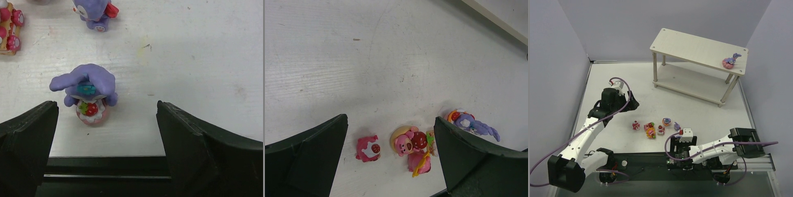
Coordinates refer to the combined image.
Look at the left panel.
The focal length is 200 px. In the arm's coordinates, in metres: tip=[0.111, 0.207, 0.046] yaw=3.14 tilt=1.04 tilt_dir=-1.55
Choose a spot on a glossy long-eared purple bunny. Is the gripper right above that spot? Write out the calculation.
Glossy long-eared purple bunny: pixel (85, 88)
Spot straight below the gripper: (104, 98)
Offset right in the picture: about -0.012 m
Offset up in the picture: about 0.006 m
Picture right, in the arm's axes = (cos(yaw), sin(yaw)) = (cos(3.14), sin(3.14)) = (-1.000, 0.002)
Picture up, in the arm's axes = (-sin(yaw), cos(yaw)) = (-0.002, -1.000)
Move = offset right * picture right + offset up * picture up = -0.012 * (-1.000, 0.002) + 0.006 * (-0.002, -1.000) = (0.012, -0.006) m
Goal = tip + move = (0.111, 0.207) + (0.012, -0.006) = (0.123, 0.201) m
Distance to move = sqrt(0.012^2 + (-0.006)^2) = 0.013 m
Lined up (within 0.02 m)? 0.013 < 0.02, so yes
